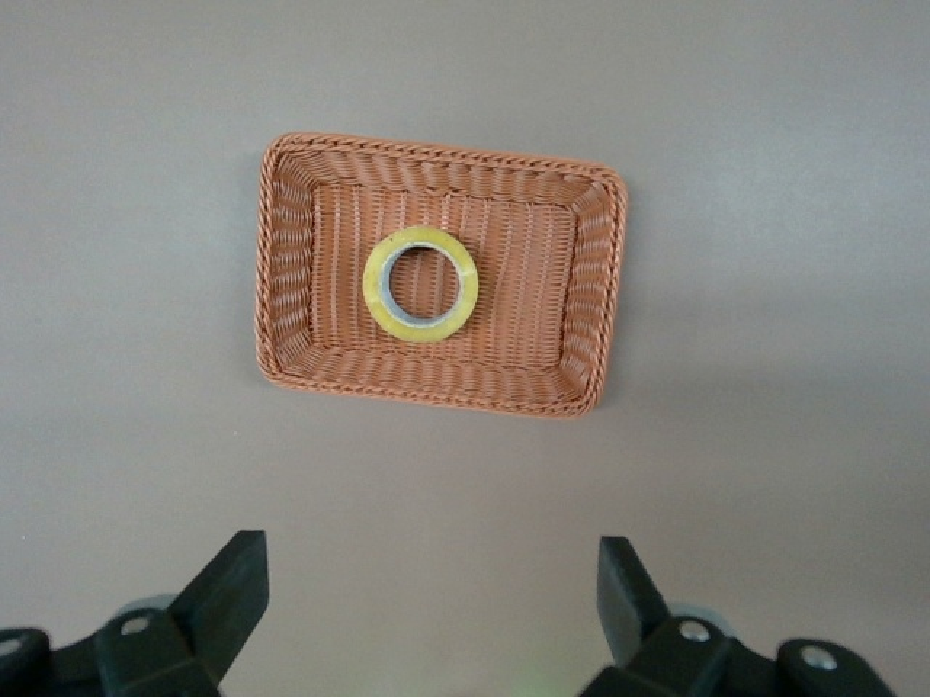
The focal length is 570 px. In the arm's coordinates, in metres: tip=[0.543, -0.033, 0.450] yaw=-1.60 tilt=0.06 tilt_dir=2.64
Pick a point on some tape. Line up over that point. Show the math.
Tape: at (422, 330)
Where the gripper would land: (471, 354)
Error right in the image ≈ -0.047 m
Error up in the image ≈ 0.031 m
Image right, in the arm's axes = (cos(yaw), sin(yaw)) = (cos(-1.60), sin(-1.60)) = (-0.029, -1.000)
Image up, in the arm's axes = (-sin(yaw), cos(yaw)) = (1.000, -0.029)
Move = error right · image right + error up · image up = -0.047 · (-0.029, -1.000) + 0.031 · (1.000, -0.029) = (0.032, 0.046) m
Goal = tip + move = (0.543, -0.033) + (0.032, 0.046) = (0.575, 0.013) m
Length of the move = √(0.032² + 0.046²) = 0.056 m
Lined up already (within 0.02 m)? 0.056 ≥ 0.02, so no
